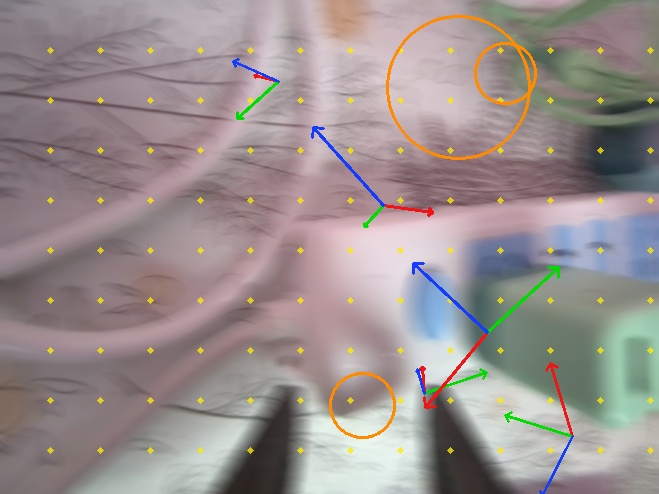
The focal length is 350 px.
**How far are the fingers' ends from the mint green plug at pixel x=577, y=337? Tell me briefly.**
0.055 m from the fingertips.

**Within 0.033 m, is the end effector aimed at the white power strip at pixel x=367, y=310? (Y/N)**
Y

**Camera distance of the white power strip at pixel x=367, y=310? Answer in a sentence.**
It's 0.094 m away.

